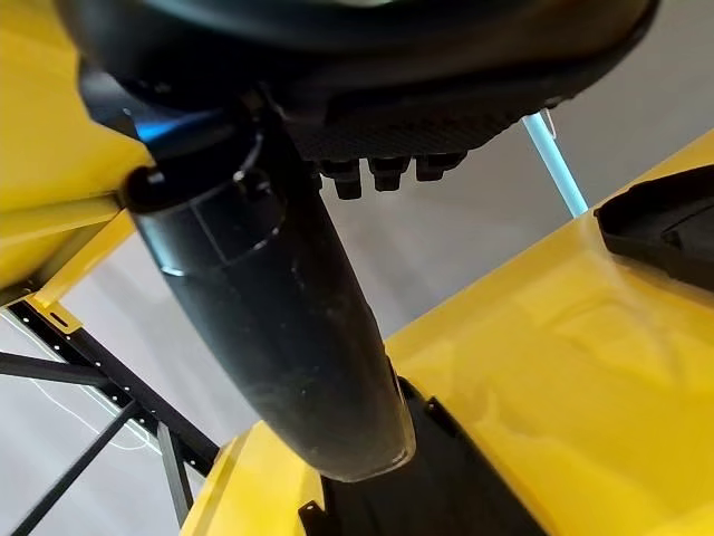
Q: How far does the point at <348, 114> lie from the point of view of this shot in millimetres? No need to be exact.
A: 58
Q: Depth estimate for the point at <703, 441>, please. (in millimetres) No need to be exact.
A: 188
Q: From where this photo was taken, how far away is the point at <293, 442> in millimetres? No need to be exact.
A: 71
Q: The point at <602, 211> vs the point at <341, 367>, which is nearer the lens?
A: point at <341, 367>
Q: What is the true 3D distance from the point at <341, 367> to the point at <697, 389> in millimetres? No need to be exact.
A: 274
